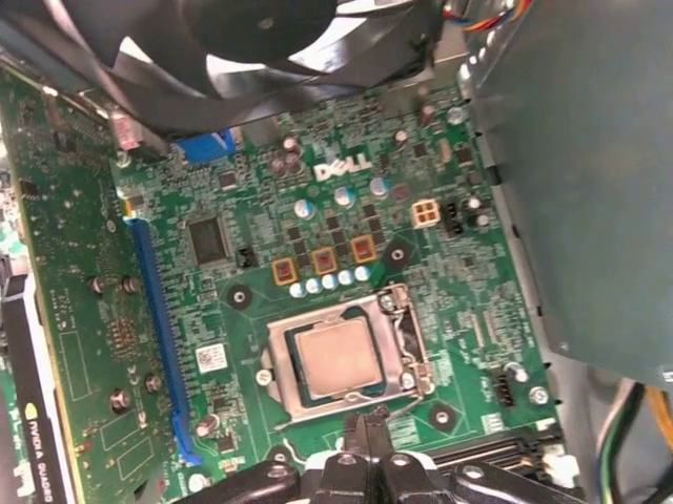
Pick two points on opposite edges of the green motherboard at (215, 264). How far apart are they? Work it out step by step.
Physical span: about 17.9 cm
Endpoints: (40, 295), (498, 215)
Apparent span = sqrt((498 - 40)^2 + (295 - 215)^2) = 465 px
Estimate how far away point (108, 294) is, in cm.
15.5
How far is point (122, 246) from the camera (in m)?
0.173
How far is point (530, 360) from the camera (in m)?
0.185
